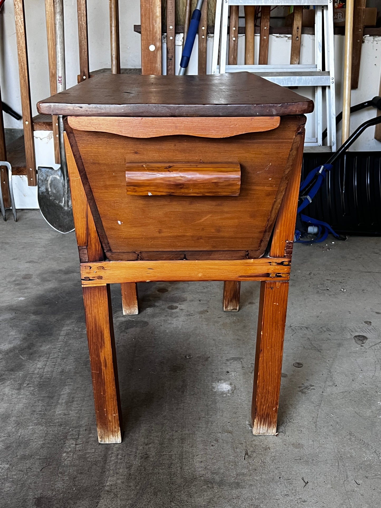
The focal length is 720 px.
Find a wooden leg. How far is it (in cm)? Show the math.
Pixel: (102, 362)
Edge pixels: (96, 286), (110, 441)
Size in the image = √((110 − 96)² + (441 − 286)²) = 156 px
Actual size ≈ 28.9 cm
Depth = focal length × actual size / size in the image = 720 × 28.9 / 156 = 133.4 cm
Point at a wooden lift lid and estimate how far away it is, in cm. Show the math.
Pixel: (177, 96)
Edge pixels: (37, 104), (311, 100)
Size in the image = √((311 − 37)² + (104 − 100)²) = 274 px
Actual size ≈ 46.1 cm
Depth = focal length × actual size / size in the image = 720 × 46.1 / 274 = 121.1 cm
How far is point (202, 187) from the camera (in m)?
1.171
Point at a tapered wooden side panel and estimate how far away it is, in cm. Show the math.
Pixel: (186, 210)
Edge pixels: (86, 194), (285, 186)
Size in the image = √((285 − 86)² + (194 − 186)²) = 199 px
Actual size ≈ 33.6 cm
Depth = focal length × actual size / size in the image = 720 × 33.6 / 199 = 121.6 cm
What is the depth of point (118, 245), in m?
1.272
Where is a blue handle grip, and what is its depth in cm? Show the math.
Pixel: (190, 38)
Edge pixels: (183, 68), (197, 8)
Size in the image = √((197 − 183)² + (68 − 8)²) = 62 px
Actual size ≈ 22.9 cm
Depth = focal length × actual size / size in the image = 720 × 22.9 / 62 = 265.9 cm
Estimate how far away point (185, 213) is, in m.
1.228
